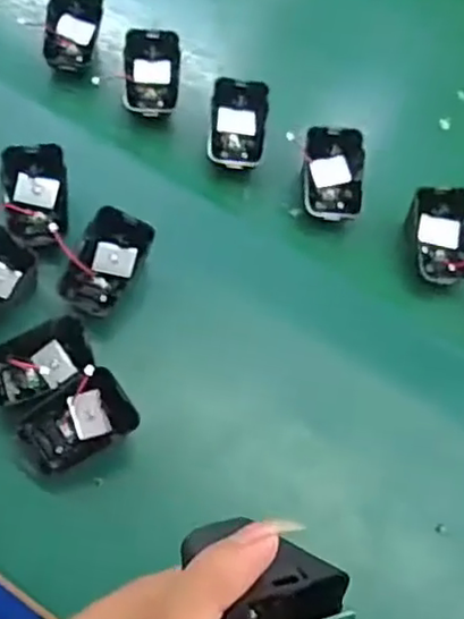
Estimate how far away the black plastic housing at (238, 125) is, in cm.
55.4
